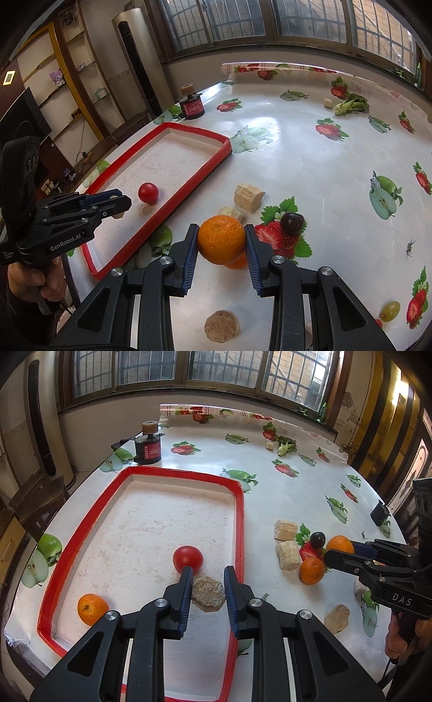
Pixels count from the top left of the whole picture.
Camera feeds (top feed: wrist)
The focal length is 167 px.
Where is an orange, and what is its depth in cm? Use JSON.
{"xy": [221, 240], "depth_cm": 9.8}
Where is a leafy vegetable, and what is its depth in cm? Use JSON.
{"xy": [351, 105], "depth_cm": 29.1}
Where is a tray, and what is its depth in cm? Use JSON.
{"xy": [200, 176], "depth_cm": 23.4}
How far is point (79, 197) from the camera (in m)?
0.151
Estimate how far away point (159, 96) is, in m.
1.658
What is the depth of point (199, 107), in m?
0.391
